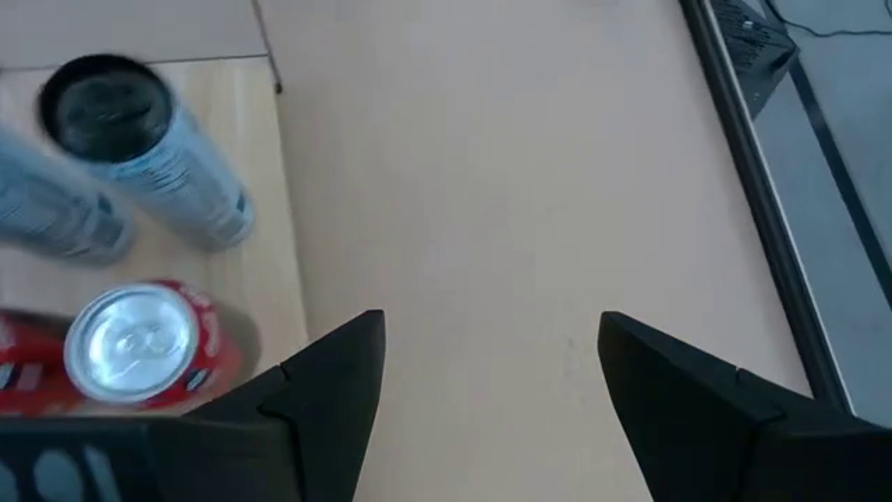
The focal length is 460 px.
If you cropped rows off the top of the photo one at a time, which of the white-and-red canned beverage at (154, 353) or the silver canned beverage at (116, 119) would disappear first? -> the silver canned beverage
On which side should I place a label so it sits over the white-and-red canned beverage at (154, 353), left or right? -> left
